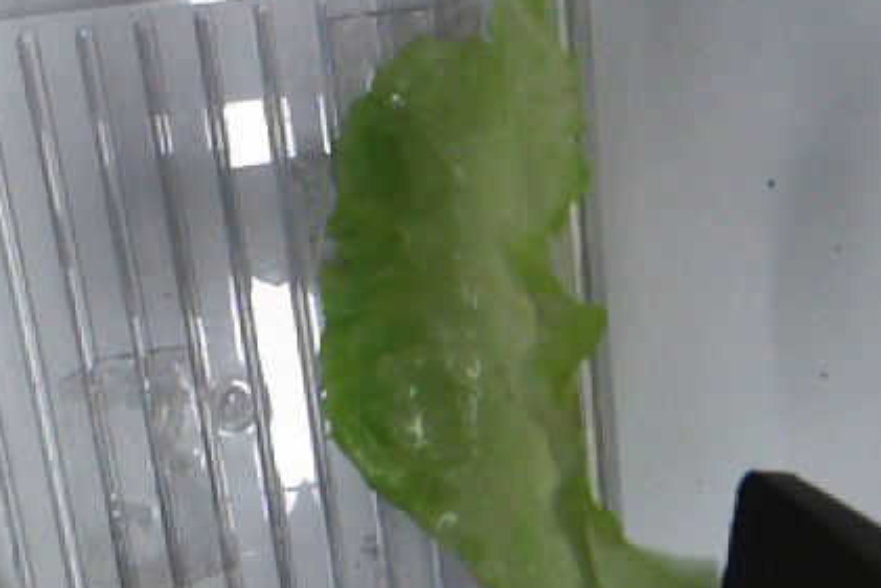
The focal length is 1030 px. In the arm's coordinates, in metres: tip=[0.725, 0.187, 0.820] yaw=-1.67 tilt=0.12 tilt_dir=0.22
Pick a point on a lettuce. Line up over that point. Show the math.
Lettuce: pixel (457, 346)
Where the gripper would land: (346, 341)
Offset right in the image ≈ 0.020 m
Offset up in the image ≈ 0.002 m
Image right, in the arm's axes = (cos(yaw), sin(yaw)) = (cos(-1.67), sin(-1.67)) = (-0.099, -0.995)
Image up, in the arm's axes = (-sin(yaw), cos(yaw)) = (0.995, -0.099)
Move = offset right × image right + offset up × image up = 0.020 × (-0.099, -0.995) + 0.002 × (0.995, -0.099) = (0.000, -0.020) m
New position = tip + move = (0.725, 0.187) + (0.000, -0.020) = (0.725, 0.167) m
Length of the move = √(0.000² + (-0.020)²) = 0.02000 m
Lined up before moving (within 0.02 m)? 0.02000 ≥ 0.02, so no
